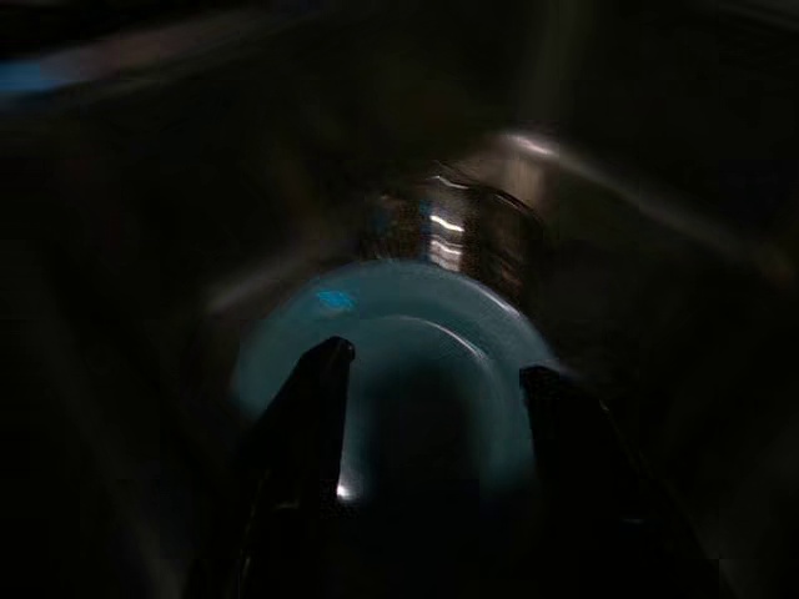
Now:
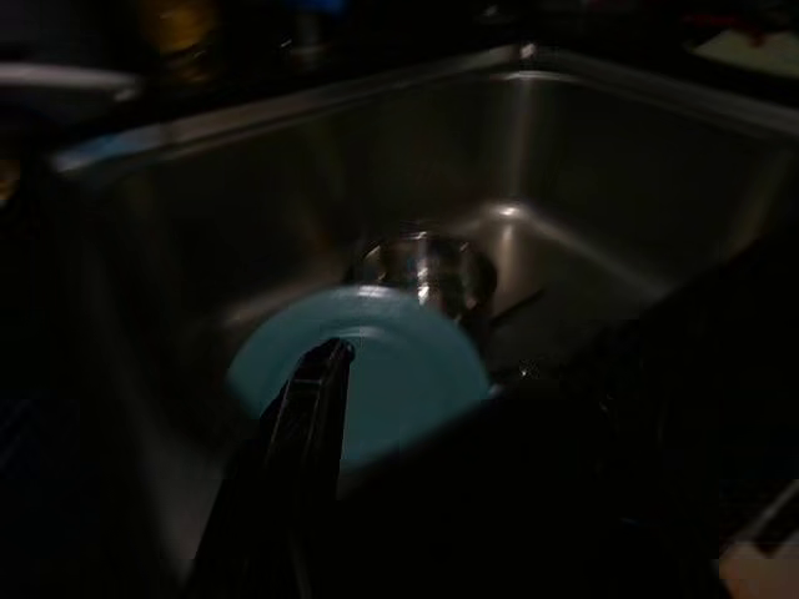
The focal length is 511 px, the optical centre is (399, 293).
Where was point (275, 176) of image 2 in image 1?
[260, 114]
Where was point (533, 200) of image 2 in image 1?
[562, 129]
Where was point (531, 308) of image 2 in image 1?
[571, 264]
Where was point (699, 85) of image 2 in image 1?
out of view
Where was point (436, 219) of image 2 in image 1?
[449, 157]
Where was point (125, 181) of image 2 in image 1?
[54, 133]
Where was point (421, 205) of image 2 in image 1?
[433, 142]
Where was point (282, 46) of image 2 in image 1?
out of view
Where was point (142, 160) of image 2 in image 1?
[75, 99]
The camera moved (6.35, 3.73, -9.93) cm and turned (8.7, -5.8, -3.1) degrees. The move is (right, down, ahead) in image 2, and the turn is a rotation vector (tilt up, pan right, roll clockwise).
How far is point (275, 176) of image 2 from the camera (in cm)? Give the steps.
In image 1: (260, 114)
Lens distortion: small
Corrected for the turn = (260, 114) rotated by (-8.7, 5.8, 3.1) degrees = (326, 195)
Disparity in x = 326 - 275 = 51 px
Pixels from centre = 326 - 399 = -73 px
Depth = (focal length * move right - pixels from centre * move ahead) / disparity = (511 * 6.35 - (-73) * (-9.93)) / 51 = (3244.85 - 724.89) / 51 = 2519.96 / 51 = 49.4 cm
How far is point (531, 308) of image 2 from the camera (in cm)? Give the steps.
In image 1: (571, 264)
Lens distortion: small
Corrected for the turn = (571, 264) rotated by (-8.7, 5.8, 3.1) degrees = (631, 353)
Disparity in x = 631 - 531 = 100 px
Pixels from centre = 631 - 399 = 232 px
Depth = (focal length * move right - pixels from centre * move ahead) / disparity = (511 * 6.35 - 232 * (-9.93)) / 100 = (3244.85 - (-2303.76)) / 100 = 5548.61 / 100 = 55.5 cm
